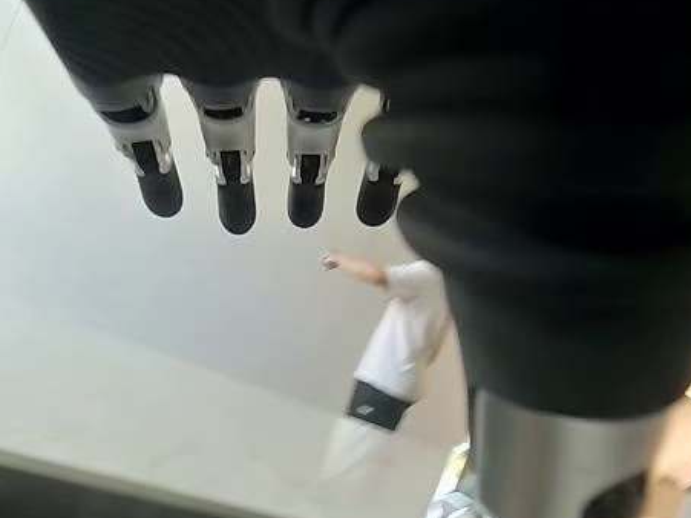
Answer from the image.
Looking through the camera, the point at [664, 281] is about 2.6 inches away.
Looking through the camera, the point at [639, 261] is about 2.6 inches away.
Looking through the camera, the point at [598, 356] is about 3.1 inches away.
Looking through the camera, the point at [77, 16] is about 2.9 inches away.
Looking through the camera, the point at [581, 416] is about 3.4 inches away.
